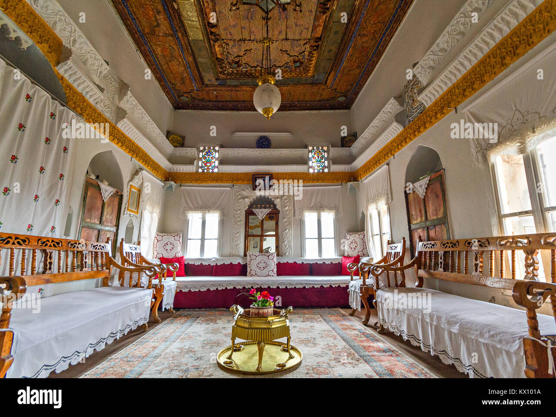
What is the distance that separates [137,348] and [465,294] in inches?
165

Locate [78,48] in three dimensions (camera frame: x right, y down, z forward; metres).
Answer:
(-2.87, -2.30, 3.68)

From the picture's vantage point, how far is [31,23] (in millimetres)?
3054

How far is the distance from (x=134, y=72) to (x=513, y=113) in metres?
6.53

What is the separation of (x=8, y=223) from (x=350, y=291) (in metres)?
5.19

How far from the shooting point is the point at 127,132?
522 centimetres

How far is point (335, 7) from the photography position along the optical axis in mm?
4832

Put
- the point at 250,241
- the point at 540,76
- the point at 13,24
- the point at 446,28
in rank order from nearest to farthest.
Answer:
the point at 540,76 → the point at 13,24 → the point at 446,28 → the point at 250,241

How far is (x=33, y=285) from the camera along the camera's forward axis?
2908 mm

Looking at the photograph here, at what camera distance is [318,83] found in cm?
702

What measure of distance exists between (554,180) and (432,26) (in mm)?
3116

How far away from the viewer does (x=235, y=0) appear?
4707 millimetres

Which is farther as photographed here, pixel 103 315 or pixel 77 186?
pixel 77 186

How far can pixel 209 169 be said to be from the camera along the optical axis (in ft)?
24.6

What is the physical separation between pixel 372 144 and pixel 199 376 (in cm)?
562

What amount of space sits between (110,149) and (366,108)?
19.7ft

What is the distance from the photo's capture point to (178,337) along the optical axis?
356cm

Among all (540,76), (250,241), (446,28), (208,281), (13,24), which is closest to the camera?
(540,76)

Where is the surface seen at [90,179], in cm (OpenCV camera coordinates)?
(-319, -49, 436)

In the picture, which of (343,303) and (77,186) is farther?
(343,303)

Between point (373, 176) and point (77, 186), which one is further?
point (373, 176)

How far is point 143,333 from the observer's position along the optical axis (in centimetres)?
378

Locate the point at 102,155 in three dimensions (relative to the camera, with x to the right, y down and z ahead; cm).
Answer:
(-334, -101, 487)
